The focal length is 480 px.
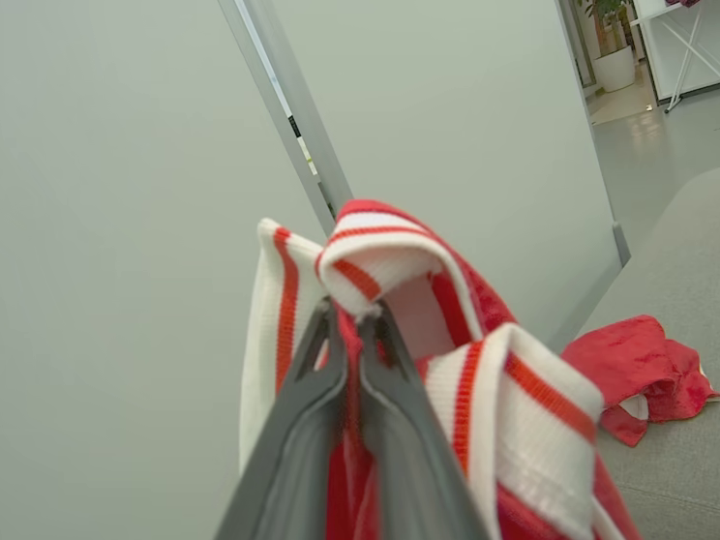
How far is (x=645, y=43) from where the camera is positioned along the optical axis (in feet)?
11.783

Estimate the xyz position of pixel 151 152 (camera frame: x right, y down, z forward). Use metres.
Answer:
(-0.258, -0.146, 0.574)

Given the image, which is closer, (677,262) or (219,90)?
(219,90)

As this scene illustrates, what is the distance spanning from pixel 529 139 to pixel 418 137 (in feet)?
1.331

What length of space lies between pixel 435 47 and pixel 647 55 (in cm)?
356.9

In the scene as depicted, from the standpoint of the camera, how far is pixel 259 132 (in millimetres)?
685

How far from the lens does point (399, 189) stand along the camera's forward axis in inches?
34.17

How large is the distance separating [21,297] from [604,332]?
65.8 centimetres

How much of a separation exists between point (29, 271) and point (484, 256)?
82.5 centimetres

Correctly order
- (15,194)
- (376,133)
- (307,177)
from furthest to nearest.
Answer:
1. (376,133)
2. (307,177)
3. (15,194)

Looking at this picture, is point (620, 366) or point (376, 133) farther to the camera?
point (376, 133)

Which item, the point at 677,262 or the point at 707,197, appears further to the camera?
the point at 707,197

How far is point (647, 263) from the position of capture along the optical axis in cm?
89.0

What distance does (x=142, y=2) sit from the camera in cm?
57.3

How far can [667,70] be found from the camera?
11.922ft

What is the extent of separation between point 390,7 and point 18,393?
839mm

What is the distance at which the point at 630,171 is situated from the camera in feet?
9.202

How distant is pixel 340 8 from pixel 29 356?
0.692 meters

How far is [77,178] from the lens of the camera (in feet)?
1.683

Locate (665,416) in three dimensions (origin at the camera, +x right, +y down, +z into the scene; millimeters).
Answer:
(352, 169, 545)

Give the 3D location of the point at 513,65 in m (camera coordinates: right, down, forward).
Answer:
(0.362, -0.484, 1.137)

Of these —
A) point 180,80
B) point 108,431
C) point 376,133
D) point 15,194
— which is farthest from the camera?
point 376,133

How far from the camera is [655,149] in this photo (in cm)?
295.4
